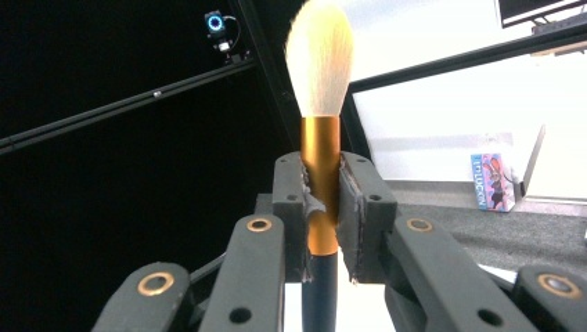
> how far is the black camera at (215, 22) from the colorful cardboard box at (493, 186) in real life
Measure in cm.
Approx. 145.5 cm.
